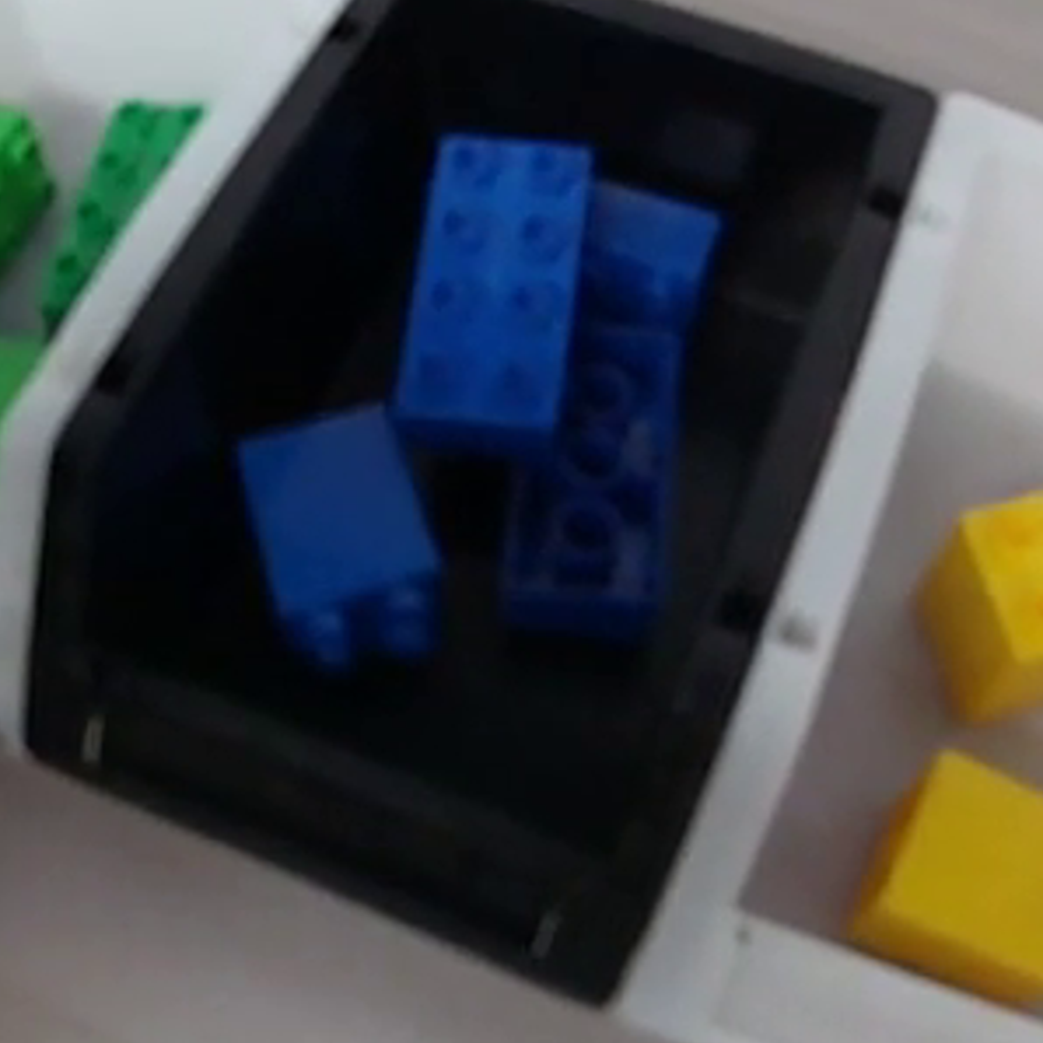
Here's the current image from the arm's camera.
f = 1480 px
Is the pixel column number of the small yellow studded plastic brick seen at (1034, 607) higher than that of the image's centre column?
yes
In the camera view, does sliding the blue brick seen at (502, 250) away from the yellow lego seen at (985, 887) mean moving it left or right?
left
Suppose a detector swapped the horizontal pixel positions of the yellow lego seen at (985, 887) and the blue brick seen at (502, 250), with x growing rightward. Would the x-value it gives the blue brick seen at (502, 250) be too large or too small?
too large
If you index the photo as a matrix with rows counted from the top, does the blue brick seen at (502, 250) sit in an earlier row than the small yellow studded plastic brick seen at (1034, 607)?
yes
